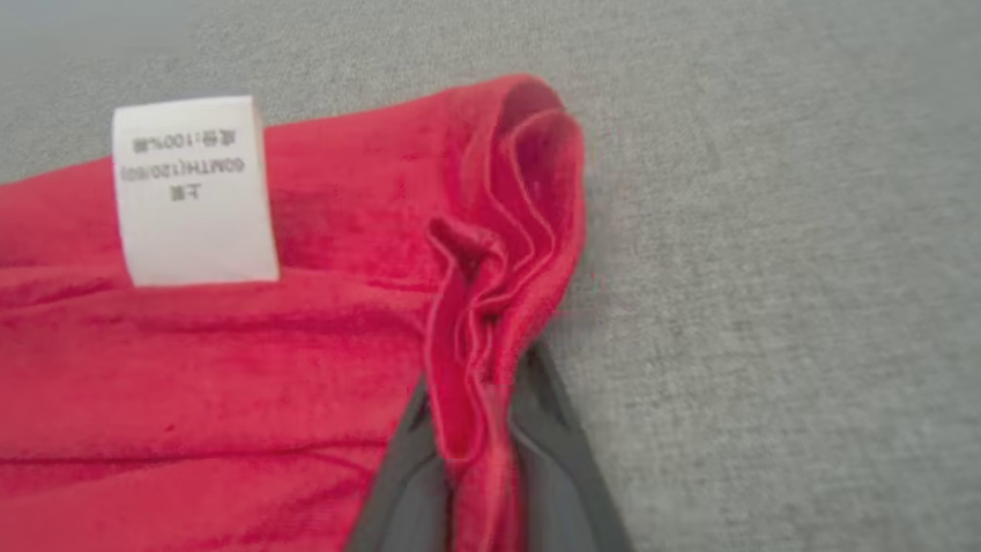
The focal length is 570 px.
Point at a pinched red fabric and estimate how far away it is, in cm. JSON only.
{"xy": [481, 386], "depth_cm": 8.2}
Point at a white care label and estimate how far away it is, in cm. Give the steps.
Pixel: (194, 191)
Opposite edges: (182, 101), (202, 283)
Size in pixels = √((202 − 182)² + (283 − 101)²) = 183 px
True size ≈ 3.2 cm
Distance from the camera = focal length × true size ÷ size in pixels = 570 × 3.2 ÷ 183 = 10.0 cm
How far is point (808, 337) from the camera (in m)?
0.09
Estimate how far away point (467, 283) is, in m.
0.10
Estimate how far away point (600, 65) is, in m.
0.14
